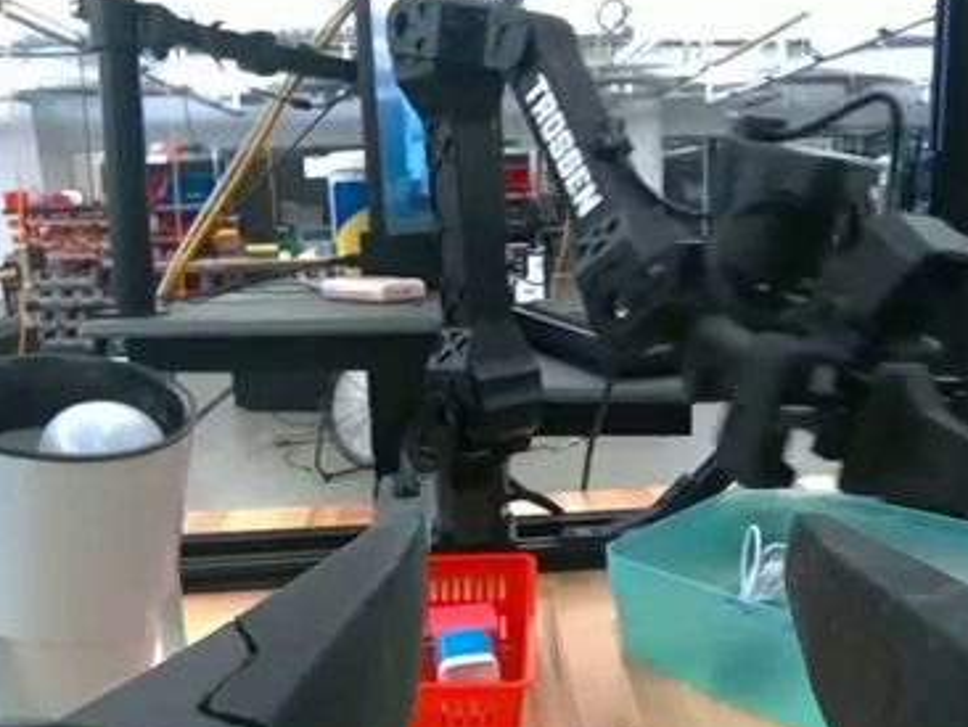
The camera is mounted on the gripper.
**What move in the gripper's own frame would carry the fingertips to the teal bin near (718, 641)?**
Right 3.4 inches, down 8.6 inches and forward 11.3 inches.

